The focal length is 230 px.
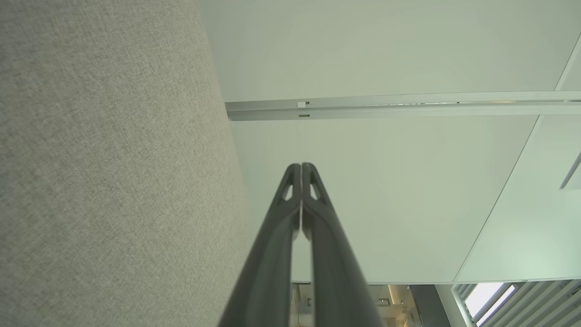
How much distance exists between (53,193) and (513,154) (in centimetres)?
102.7

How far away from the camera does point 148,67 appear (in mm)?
196

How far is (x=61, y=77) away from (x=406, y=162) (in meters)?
0.824

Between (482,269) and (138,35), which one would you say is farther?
(482,269)

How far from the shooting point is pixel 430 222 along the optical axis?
2.948 ft

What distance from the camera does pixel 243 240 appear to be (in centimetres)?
44.9

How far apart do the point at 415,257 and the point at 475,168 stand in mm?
491

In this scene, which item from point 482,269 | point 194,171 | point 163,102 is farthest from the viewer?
point 482,269

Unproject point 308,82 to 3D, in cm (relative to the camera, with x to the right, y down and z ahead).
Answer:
(5.2, -23.5, 65.6)

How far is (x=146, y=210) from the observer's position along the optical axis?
19.6cm

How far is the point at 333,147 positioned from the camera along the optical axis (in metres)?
0.768

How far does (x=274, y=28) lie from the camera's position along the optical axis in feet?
1.928

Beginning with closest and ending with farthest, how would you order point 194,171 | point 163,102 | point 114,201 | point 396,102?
point 114,201
point 163,102
point 194,171
point 396,102

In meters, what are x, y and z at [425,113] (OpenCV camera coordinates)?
(0.402, -0.148, 0.669)

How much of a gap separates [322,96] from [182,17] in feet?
1.574

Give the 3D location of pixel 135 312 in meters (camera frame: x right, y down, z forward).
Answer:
(-0.124, 0.120, 0.184)

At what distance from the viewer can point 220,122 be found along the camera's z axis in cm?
35.4

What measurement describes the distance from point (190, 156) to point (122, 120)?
95mm

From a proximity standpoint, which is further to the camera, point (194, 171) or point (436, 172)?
point (436, 172)

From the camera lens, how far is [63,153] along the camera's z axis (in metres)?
0.130

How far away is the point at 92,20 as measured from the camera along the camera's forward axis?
0.144 metres

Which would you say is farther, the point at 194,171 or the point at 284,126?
the point at 284,126

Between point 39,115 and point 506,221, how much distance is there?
125.8 centimetres
